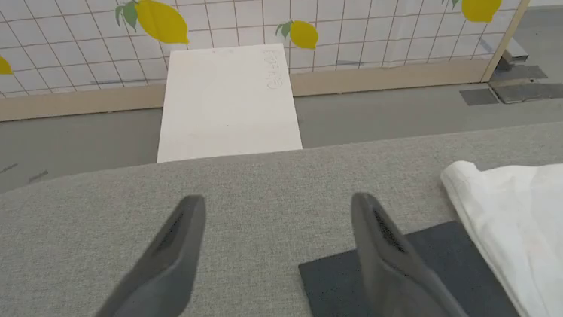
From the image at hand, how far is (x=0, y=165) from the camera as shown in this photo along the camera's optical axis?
742mm

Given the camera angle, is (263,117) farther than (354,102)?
No

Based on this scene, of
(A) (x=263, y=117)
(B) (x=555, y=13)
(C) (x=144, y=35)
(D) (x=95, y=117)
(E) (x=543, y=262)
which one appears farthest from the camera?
(B) (x=555, y=13)

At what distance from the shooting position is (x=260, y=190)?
264 millimetres

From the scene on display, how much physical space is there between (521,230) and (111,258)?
25.7 centimetres

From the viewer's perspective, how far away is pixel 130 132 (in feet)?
2.584

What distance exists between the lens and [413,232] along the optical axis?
0.774 ft

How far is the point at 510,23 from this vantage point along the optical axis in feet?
2.511

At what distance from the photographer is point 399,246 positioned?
4.01 inches

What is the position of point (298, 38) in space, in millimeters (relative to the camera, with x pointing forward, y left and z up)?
(738, -32, 232)

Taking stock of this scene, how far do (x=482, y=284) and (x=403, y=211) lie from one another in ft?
0.204

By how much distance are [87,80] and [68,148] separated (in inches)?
5.89

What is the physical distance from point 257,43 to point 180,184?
51.9 cm

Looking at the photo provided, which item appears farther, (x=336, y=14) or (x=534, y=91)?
(x=534, y=91)

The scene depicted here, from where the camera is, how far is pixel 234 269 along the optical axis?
22.1 centimetres

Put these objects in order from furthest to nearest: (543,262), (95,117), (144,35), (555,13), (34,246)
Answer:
(555,13), (95,117), (144,35), (34,246), (543,262)

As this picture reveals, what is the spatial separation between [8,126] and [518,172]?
3.144 ft

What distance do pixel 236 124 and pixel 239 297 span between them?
41.4cm

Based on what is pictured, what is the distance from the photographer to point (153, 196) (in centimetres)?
26.3

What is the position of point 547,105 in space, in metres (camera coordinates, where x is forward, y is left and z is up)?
(0.843, -0.589, 0.118)

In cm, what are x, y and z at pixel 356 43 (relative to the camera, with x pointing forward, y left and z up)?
(75.9, -14.8, 22.9)

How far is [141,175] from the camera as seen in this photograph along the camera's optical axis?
0.280 meters
